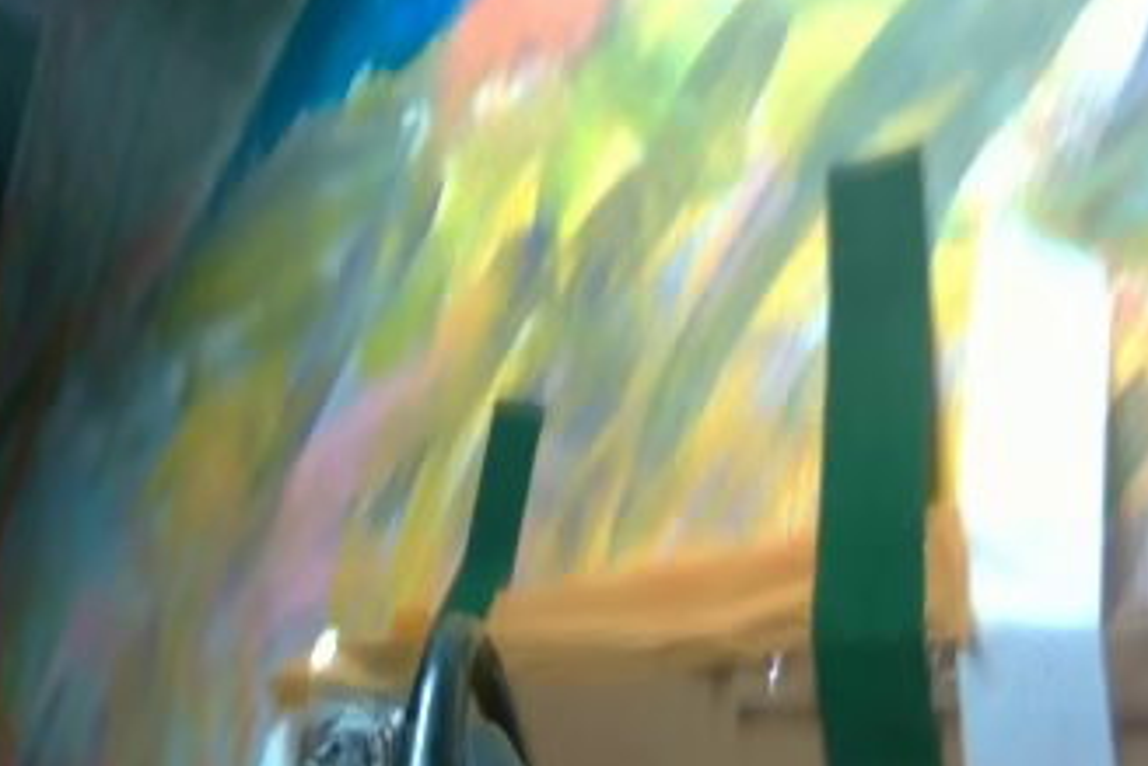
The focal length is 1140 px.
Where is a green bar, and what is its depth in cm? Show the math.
Pixel: (866, 613)
Edge pixels: (816, 576), (921, 572)
Size in the image = sqrt((921 - 816)^2 + (576 - 572)^2) = 105 px
Actual size ≈ 4.1 cm
Depth = focal length * actual size / size in the image = 1140 * 4.1 / 105 = 44.5 cm
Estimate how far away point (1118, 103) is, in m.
0.395
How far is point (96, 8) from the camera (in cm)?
183.0
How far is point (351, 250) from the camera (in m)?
0.849
